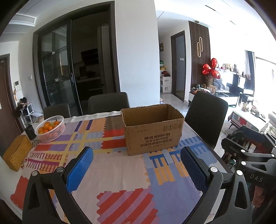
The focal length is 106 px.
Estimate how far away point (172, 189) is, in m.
0.271
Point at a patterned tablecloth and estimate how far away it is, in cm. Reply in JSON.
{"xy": [121, 172], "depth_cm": 35.0}
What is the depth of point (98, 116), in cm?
75.5
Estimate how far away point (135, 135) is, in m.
0.368
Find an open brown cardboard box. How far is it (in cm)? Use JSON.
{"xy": [152, 129], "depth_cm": 36.9}
